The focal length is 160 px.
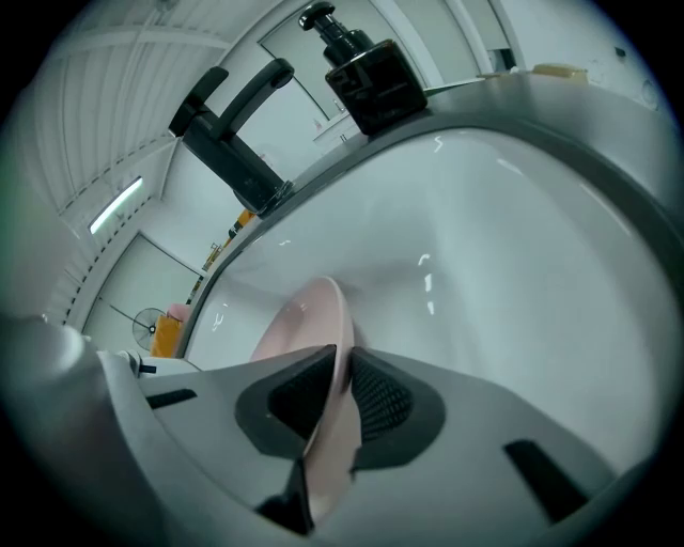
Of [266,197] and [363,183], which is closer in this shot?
[363,183]

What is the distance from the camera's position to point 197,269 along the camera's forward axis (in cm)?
325.5

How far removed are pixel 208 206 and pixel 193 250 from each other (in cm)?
123.9

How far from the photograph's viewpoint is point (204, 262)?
3.437 meters

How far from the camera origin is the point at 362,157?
4.59 inches

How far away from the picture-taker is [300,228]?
0.552 ft

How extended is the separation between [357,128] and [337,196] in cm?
218.3

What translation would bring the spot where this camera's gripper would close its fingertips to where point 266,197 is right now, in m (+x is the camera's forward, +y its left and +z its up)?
(0.074, 0.089, 0.145)

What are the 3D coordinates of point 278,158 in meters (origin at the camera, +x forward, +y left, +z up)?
(2.232, 1.063, 1.833)

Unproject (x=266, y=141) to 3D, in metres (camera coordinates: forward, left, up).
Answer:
(2.002, 1.206, 2.032)

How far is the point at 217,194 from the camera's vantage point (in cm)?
268.6

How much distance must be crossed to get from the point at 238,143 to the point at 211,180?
375.4cm

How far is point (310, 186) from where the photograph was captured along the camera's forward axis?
143 mm

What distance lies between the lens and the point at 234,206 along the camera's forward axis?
2942 millimetres

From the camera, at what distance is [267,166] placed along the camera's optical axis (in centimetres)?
17.5

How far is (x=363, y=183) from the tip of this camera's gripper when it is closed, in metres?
0.129

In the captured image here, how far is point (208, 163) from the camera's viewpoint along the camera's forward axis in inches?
5.43

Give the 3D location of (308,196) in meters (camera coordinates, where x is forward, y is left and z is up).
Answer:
(0.150, 0.035, 0.074)

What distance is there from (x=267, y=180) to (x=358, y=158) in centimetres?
11.8

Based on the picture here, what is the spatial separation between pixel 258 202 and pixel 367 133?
0.493 feet

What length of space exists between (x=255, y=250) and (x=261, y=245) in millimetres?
17
